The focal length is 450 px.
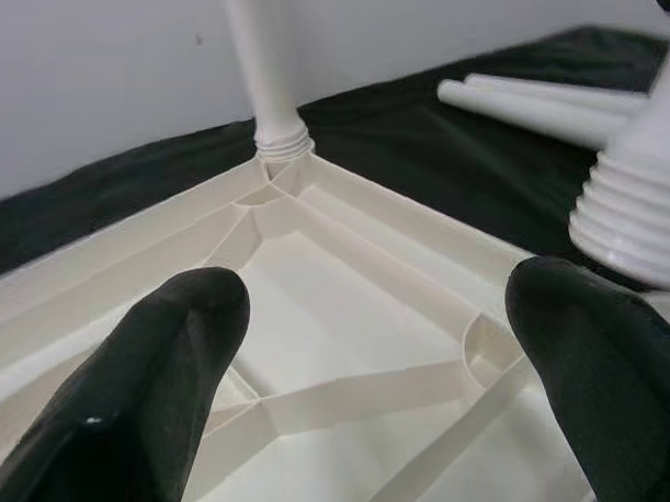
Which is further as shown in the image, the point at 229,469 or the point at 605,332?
the point at 229,469

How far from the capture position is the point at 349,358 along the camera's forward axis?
0.721 ft

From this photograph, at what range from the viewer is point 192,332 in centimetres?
7.5

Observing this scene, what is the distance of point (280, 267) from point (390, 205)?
0.285 ft

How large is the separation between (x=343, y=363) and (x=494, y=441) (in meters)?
0.076

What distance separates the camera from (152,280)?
0.292 meters

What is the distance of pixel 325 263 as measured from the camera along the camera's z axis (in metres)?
0.286

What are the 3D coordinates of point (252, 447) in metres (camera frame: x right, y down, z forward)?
(-0.035, 0.085, 0.189)

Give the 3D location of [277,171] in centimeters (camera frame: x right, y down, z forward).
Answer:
(-4.8, -6.7, 37.2)

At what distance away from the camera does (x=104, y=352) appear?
0.064 m

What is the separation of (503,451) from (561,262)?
117mm

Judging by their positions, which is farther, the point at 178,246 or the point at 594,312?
the point at 178,246

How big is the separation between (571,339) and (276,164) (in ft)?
1.046

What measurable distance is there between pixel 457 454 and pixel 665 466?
5.12 inches

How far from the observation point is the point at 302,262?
0.962 ft

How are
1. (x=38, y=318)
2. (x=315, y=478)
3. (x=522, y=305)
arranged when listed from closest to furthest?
(x=522, y=305) < (x=315, y=478) < (x=38, y=318)

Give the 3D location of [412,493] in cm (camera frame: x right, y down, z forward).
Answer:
(3.0, 9.3, 16.6)

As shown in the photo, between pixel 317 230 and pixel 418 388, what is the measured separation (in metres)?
0.139

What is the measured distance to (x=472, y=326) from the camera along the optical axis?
21.2cm

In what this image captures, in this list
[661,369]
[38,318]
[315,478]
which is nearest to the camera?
[661,369]

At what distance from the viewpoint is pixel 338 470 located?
179 millimetres

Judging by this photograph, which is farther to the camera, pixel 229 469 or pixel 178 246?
pixel 178 246

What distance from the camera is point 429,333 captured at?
221 mm
